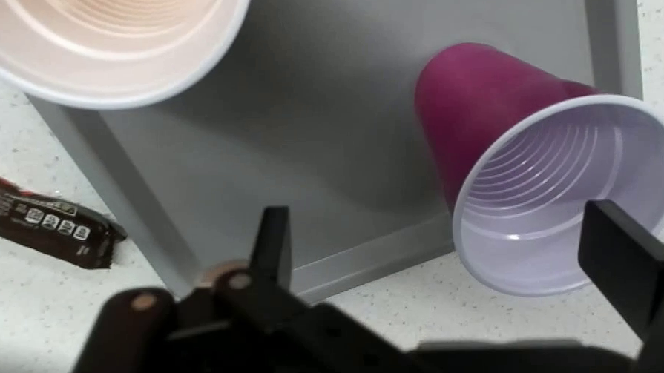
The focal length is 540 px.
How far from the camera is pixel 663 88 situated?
0.328m

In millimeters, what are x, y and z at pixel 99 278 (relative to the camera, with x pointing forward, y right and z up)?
(353, -150, -59)

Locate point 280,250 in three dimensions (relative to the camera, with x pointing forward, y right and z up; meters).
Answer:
(0.132, -0.013, -0.015)

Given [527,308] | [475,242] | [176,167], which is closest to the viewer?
[475,242]

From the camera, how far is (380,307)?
398 mm

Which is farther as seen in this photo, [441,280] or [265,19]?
[441,280]

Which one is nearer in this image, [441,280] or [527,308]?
[441,280]

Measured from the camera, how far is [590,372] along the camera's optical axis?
88mm

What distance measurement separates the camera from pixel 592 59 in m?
0.309

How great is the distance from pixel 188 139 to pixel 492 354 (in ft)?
0.803

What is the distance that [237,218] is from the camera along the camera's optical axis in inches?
13.30

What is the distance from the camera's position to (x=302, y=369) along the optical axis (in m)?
0.092

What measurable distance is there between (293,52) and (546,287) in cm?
16.9

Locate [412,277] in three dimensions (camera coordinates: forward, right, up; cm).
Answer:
(38.7, 5.7, -6.5)

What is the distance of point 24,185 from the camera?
1.022ft

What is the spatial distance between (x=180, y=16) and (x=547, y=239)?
0.188m

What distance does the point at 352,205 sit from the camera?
343mm

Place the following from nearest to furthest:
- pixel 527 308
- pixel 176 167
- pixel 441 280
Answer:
pixel 176 167
pixel 441 280
pixel 527 308

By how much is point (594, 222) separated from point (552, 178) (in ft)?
0.360

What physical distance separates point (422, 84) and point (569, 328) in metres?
0.262

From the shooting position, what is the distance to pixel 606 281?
0.489ft

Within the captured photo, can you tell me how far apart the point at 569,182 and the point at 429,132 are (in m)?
0.069

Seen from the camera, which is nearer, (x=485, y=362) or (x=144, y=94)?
(x=485, y=362)
